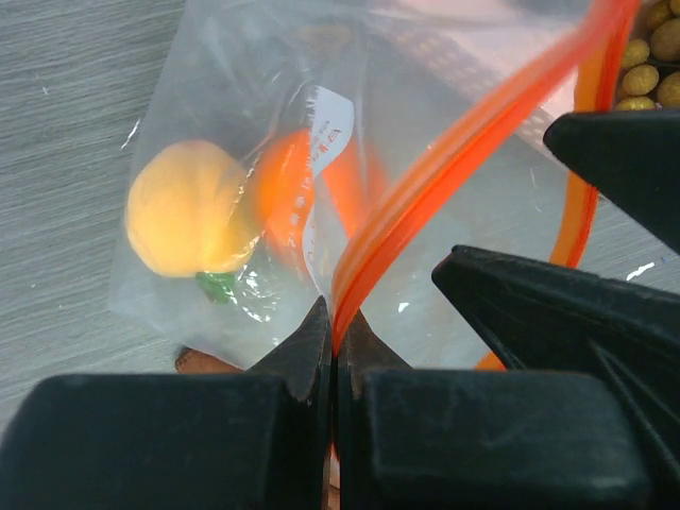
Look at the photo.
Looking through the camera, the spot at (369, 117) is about 30.7 cm away.
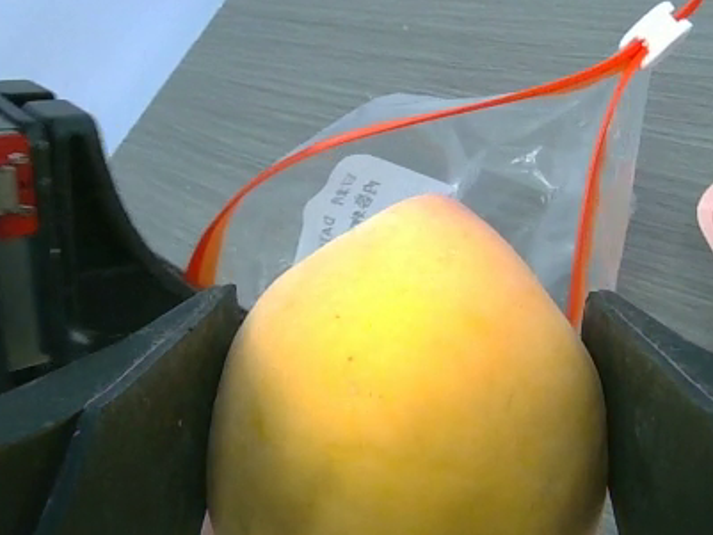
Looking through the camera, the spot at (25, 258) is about 14.3 cm away.
